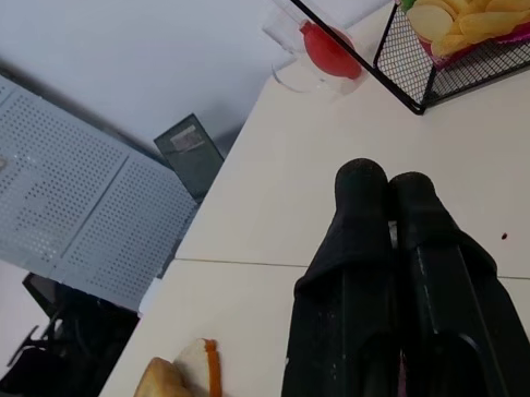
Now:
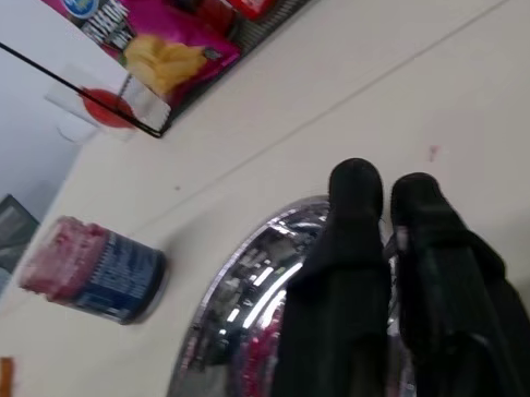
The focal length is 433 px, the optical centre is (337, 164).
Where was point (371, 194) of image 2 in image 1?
on the gripper
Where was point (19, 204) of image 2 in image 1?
[200, 126]
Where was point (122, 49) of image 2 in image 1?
out of view
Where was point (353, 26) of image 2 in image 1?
out of view
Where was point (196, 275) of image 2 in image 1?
out of view
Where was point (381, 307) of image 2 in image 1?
on the gripper
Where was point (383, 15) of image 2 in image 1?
out of view
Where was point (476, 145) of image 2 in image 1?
out of view
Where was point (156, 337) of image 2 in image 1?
out of view
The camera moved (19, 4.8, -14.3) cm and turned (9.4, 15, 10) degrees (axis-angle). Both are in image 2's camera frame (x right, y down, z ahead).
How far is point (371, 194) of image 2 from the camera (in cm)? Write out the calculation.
Same point in image 1: it moves with the camera, so can't triangulate
Depth ≈ 9.1 cm
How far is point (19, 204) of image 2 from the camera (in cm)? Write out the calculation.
Same point in image 1: (200, 126)
Lens distortion: small
Without the rotation = (200, 126) rotated by (-9.4, -15, -10) degrees = (61, 236)
Shift in x = 61 - 19 = 42 px
Pixels from centre = 61 - 337 = -276 px
Depth = (focal length · move right - pixels from centre · move ahead) / shift = (433 · 19 - (-276) · (-14.3)) / 42 = (8227 - 3946.8) / 42 = 4280.2 / 42 = 101.9 cm
